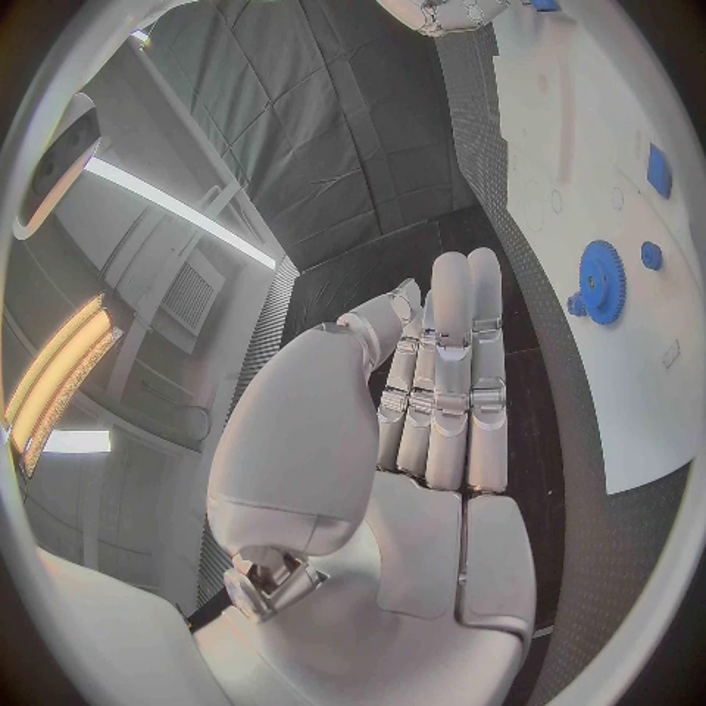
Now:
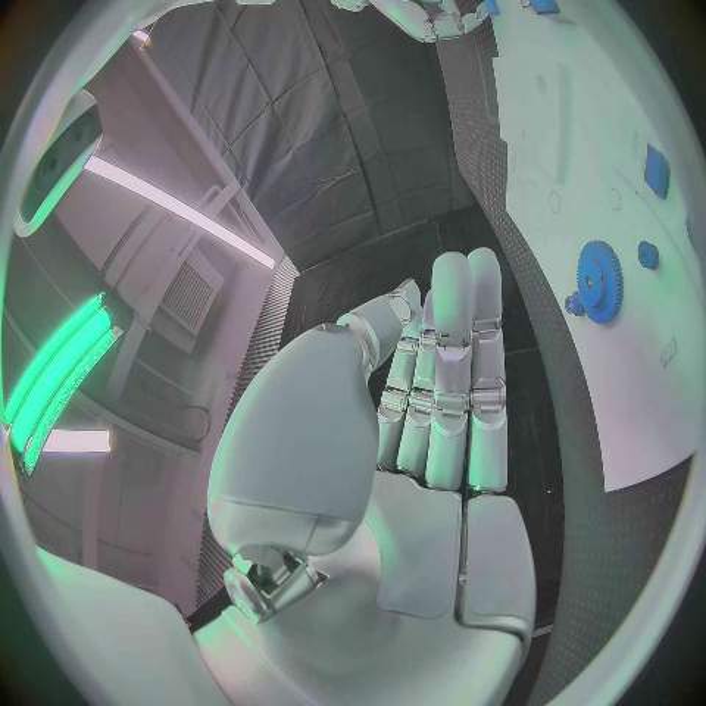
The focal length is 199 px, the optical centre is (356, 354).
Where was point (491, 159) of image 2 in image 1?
[492, 158]
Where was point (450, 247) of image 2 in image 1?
[451, 247]
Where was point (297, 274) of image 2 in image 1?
[298, 274]
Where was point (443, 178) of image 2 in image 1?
[443, 178]
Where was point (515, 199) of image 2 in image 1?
[516, 198]
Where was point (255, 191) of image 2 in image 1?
[255, 192]
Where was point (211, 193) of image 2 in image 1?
[211, 193]
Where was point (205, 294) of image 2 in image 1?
[205, 295]
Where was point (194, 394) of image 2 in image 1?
[195, 395]
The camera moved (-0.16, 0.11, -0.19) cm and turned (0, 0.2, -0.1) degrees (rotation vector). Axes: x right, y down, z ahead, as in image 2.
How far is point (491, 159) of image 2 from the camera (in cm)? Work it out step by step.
In image 1: (492, 158)
Lens distortion: too large to triangulate
Depth by eye ≈ 26.2 cm
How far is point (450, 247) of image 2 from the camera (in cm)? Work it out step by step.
In image 1: (451, 247)
Lens distortion: too large to triangulate
Depth by eye ≈ 88.0 cm
